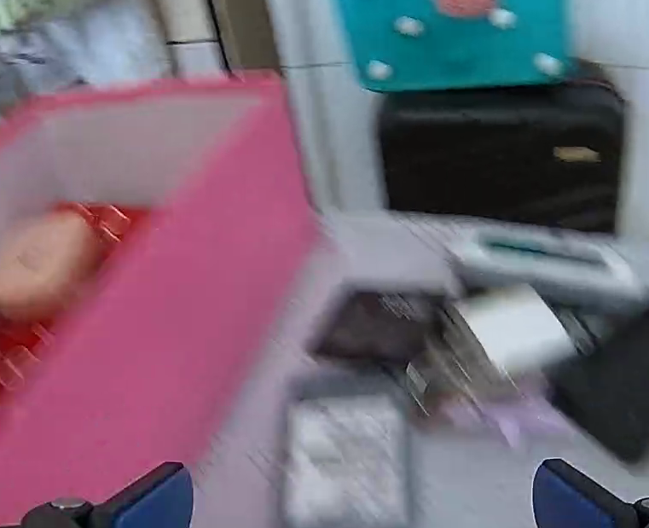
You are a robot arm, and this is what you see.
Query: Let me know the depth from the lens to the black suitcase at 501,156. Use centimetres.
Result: It's 83.4cm away.
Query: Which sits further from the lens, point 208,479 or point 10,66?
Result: The farther one is point 10,66.
